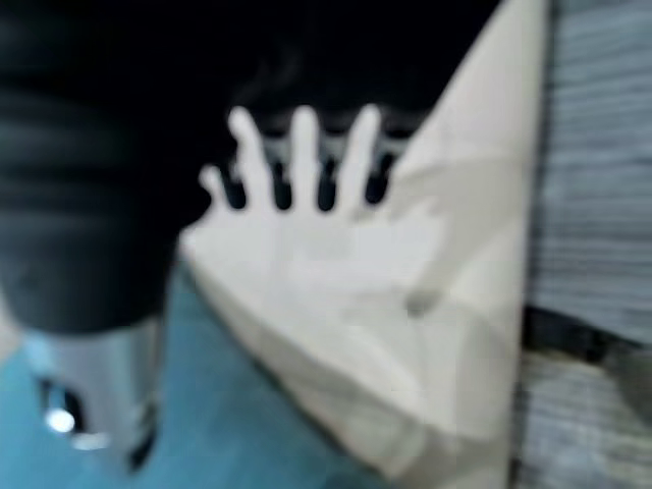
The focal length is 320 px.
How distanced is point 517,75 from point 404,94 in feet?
0.863

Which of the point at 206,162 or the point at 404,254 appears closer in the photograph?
the point at 206,162

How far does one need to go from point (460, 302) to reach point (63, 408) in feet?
0.815

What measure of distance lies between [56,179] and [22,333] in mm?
33

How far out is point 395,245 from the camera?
10.66 inches

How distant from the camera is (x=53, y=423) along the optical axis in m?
0.062

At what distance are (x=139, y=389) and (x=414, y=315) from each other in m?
0.226

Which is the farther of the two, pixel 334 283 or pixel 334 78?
pixel 334 283

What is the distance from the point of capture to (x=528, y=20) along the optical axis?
0.263m

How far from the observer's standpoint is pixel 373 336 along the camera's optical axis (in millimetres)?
267

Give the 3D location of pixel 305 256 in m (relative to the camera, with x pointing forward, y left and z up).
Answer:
(0.305, 0.005, 0.004)

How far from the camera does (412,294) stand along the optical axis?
0.261m

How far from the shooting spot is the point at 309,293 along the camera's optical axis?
0.296 metres

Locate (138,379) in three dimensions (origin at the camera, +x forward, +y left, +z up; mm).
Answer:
(67, 36, -25)

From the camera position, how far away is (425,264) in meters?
0.260

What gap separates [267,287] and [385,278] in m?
0.115

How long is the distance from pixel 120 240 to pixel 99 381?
1.12 inches

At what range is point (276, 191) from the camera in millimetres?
141

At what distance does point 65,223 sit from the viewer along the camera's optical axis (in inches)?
2.00

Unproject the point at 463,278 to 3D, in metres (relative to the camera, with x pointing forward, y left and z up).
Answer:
(0.250, -0.118, -0.014)

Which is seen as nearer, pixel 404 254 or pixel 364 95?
pixel 364 95
